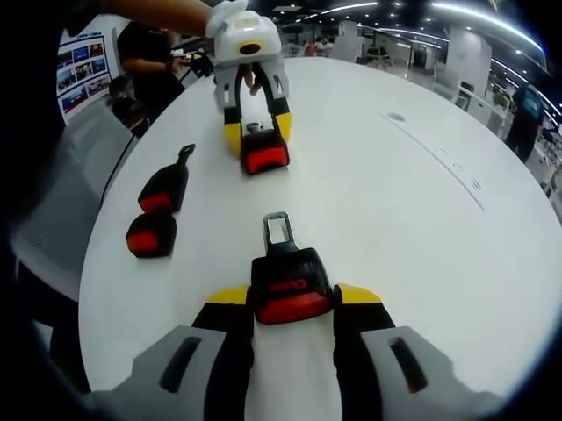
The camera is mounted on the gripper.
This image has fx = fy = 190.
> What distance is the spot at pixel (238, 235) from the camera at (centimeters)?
16.5 centimeters.
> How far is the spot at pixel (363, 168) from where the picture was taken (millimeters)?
210 millimeters.
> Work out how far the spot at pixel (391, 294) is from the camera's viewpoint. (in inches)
4.6 inches.
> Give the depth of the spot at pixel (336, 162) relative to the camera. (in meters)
0.221 meters.
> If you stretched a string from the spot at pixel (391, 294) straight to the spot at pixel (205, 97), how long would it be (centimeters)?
74.9 centimeters.
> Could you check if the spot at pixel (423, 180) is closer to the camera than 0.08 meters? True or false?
False.
